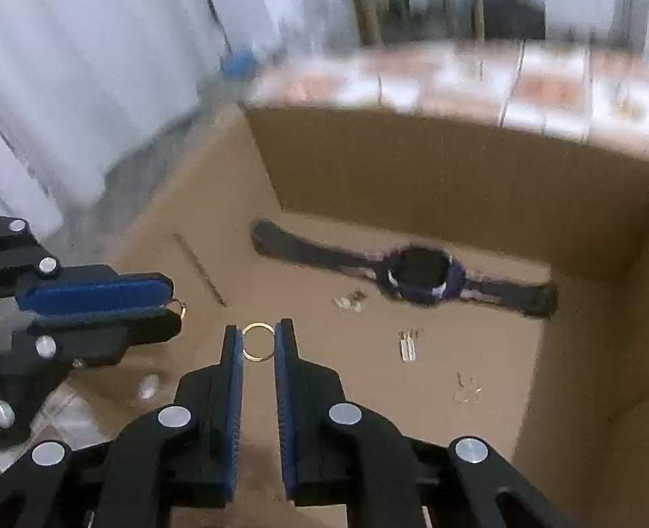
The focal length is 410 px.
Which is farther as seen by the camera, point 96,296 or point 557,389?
point 557,389

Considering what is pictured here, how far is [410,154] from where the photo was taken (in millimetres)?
254

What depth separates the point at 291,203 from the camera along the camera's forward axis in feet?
1.141

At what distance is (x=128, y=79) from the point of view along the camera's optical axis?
1.202 m

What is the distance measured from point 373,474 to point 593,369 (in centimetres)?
23.2

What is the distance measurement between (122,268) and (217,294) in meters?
0.098

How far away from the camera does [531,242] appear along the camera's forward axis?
26.2cm

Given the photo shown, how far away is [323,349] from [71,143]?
48.60 inches

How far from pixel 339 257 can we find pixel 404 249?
0.168ft

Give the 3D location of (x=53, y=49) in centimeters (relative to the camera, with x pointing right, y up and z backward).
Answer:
(-80.1, 65.4, -92.5)

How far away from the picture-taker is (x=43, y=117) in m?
0.981

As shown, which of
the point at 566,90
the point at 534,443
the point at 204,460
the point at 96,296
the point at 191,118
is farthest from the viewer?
the point at 191,118

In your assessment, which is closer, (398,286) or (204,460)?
(204,460)

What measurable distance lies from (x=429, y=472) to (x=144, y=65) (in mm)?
1516

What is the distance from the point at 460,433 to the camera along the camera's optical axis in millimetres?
224

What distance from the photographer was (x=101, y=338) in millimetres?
133

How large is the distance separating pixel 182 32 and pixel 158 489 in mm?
1635

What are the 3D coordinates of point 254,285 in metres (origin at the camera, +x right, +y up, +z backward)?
(-0.055, -0.017, -0.323)

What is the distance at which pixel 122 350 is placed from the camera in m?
0.136

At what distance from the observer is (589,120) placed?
355 millimetres

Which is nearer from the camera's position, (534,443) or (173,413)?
(173,413)

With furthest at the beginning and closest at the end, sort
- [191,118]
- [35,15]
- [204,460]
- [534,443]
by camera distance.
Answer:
[191,118], [35,15], [534,443], [204,460]

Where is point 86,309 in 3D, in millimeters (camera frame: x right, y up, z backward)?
(-91, -19, -140)
